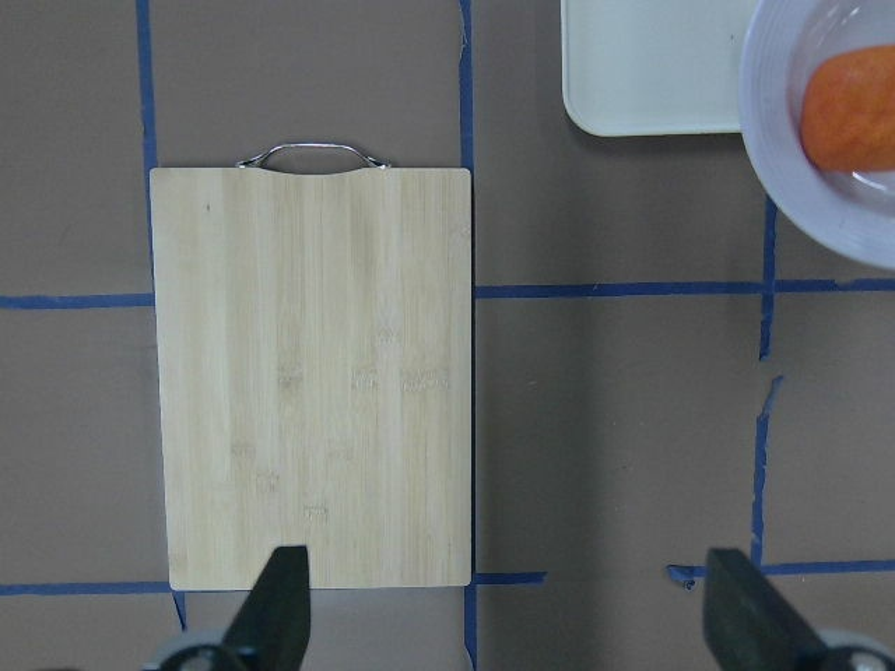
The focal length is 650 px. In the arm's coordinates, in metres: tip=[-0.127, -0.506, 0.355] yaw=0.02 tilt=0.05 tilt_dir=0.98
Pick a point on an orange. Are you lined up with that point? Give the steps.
Orange: at (846, 125)
Where the gripper would land: (457, 379)
Gap right in the picture ≈ 0.206 m
Gap up in the picture ≈ 0.154 m
Picture right, in the arm's axes = (cos(yaw), sin(yaw)) = (cos(0.02), sin(0.02)) = (1.000, 0.020)
Picture up, in the arm's axes = (-sin(yaw), cos(yaw)) = (-0.020, 1.000)
Move = gap right × picture right + gap up × picture up = 0.206 × (1.000, 0.020) + 0.154 × (-0.020, 1.000) = (0.203, 0.158) m
Goal = tip + move = (-0.127, -0.506) + (0.203, 0.158) = (0.076, -0.348) m
Length of the move = √(0.203² + 0.158²) = 0.257 m
Lined up (within 0.02 m)? 0.257 ≥ 0.02, so no
